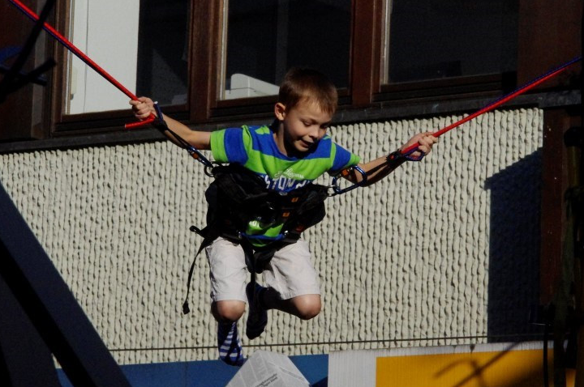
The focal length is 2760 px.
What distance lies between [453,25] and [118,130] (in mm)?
3265

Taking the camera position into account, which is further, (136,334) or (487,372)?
(136,334)

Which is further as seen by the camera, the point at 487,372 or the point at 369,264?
the point at 369,264

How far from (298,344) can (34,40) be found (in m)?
10.6

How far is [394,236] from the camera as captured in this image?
56.4 ft

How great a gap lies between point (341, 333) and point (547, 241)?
190cm

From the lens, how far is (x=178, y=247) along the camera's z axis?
61.6 feet

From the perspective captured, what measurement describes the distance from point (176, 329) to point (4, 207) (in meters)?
11.6

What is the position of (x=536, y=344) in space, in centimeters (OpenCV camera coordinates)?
(121, 75, 1366)

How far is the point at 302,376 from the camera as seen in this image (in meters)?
15.9

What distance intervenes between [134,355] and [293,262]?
5855 millimetres

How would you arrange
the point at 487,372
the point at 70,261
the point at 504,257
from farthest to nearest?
the point at 70,261 → the point at 504,257 → the point at 487,372

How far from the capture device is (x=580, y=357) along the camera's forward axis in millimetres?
7253

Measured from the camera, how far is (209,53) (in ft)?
62.7

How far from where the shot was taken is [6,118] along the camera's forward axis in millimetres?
20393

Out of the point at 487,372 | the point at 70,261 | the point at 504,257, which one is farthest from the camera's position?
the point at 70,261

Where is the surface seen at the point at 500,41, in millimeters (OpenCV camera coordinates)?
(1299, -946, 17126)

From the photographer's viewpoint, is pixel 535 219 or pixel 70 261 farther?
pixel 70 261

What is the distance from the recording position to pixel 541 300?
1601 centimetres

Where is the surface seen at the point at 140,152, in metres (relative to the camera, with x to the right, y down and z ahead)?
(-1.07, -0.29, 19.42)

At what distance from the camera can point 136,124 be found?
39.4 feet

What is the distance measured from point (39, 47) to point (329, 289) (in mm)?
3934

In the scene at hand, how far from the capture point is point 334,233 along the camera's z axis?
17.7 m
